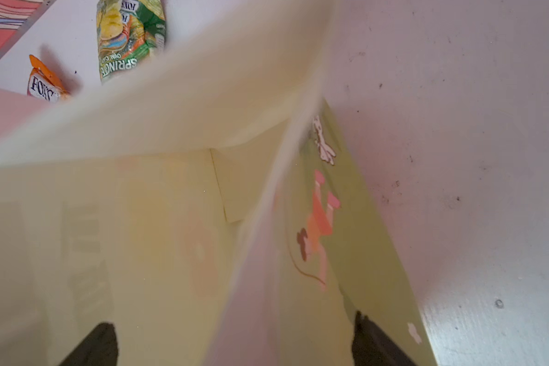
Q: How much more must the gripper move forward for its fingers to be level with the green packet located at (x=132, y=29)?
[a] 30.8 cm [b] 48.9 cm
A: [a] 30.8 cm
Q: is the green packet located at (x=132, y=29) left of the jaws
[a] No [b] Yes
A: [b] Yes
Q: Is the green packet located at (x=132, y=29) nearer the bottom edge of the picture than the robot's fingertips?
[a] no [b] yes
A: [a] no
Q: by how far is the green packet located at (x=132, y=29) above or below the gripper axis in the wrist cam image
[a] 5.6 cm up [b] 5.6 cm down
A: [a] 5.6 cm up
